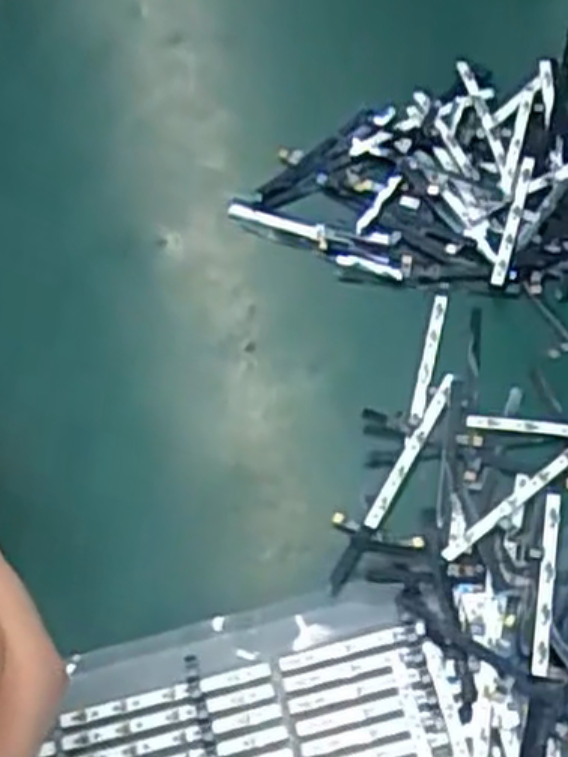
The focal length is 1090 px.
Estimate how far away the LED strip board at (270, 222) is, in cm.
39.0
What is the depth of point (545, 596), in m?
0.314
